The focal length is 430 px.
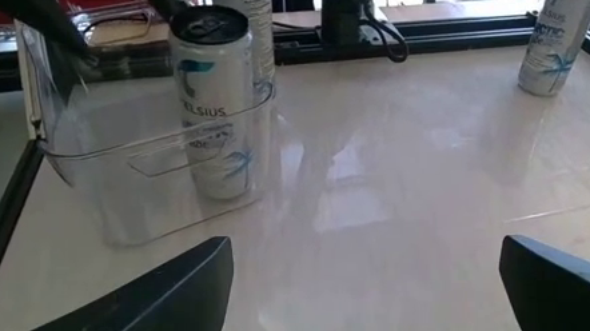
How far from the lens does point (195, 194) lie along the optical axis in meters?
0.373

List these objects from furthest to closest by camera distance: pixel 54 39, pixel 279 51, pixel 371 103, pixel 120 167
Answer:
pixel 279 51
pixel 371 103
pixel 120 167
pixel 54 39

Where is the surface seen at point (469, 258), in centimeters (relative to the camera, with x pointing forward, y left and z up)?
(34.7, -14.5, -7.7)

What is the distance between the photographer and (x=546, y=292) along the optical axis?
3.23 inches

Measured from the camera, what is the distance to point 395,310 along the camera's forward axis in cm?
31.4

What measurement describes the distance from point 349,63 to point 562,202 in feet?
1.088

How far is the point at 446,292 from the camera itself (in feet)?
1.063

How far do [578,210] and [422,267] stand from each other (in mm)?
173

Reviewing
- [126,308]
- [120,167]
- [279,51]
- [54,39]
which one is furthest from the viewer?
[279,51]

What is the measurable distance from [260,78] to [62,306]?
10.74 inches

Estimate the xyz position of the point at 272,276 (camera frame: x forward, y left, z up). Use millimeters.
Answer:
(342, 17, -88)

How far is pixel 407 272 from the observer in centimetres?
33.9

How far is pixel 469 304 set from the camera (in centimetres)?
31.5

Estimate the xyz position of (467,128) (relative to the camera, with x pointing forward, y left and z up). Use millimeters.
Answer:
(482, -199, 42)

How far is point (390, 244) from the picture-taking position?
361 millimetres

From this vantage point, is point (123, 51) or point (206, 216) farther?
point (123, 51)

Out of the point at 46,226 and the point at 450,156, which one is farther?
the point at 450,156

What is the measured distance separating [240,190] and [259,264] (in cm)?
7.3

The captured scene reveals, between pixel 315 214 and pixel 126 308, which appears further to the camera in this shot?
pixel 315 214

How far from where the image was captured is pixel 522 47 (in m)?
0.638

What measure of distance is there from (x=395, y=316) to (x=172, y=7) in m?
0.276

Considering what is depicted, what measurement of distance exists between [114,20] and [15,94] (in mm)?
176

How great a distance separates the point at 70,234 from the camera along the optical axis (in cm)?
38.5
